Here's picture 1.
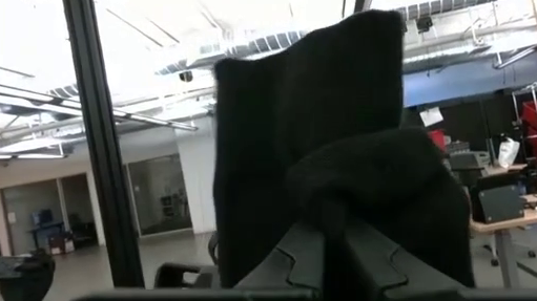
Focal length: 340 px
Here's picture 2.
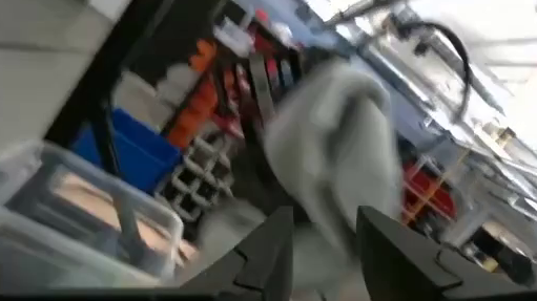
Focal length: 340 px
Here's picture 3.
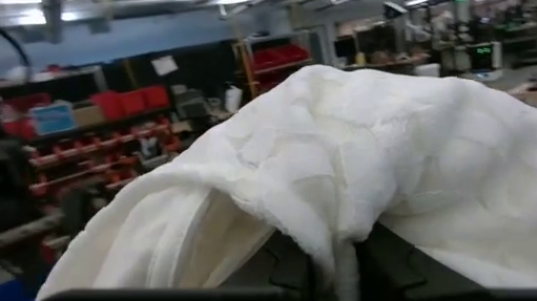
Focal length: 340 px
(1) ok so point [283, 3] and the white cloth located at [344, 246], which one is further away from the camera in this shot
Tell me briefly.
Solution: It would be point [283, 3].
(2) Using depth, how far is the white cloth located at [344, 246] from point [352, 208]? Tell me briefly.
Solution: Around 0.009 m, point to point.
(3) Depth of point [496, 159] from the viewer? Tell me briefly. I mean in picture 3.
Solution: 0.095 m.
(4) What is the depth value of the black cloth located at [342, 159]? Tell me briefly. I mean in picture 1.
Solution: 0.101 m, roughly.
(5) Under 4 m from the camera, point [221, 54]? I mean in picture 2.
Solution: yes
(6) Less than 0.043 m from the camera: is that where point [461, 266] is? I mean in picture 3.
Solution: no
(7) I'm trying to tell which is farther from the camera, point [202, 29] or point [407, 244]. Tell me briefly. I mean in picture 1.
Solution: Farther: point [202, 29]
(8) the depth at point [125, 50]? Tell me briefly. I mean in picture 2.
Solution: 0.513 m or so.
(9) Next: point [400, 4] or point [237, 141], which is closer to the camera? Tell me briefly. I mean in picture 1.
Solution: The closer one is point [237, 141].
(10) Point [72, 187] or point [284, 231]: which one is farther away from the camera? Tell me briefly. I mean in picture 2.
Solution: Point [72, 187] is deeper.
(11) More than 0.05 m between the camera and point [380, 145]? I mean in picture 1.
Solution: yes
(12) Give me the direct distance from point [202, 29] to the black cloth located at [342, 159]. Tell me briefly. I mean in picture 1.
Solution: roughly 4.431 m
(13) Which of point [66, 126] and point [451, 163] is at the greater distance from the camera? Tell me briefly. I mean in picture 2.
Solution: Point [451, 163] is further away.
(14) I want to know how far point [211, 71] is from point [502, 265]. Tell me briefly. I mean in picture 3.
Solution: About 5.399 m, straight-line.
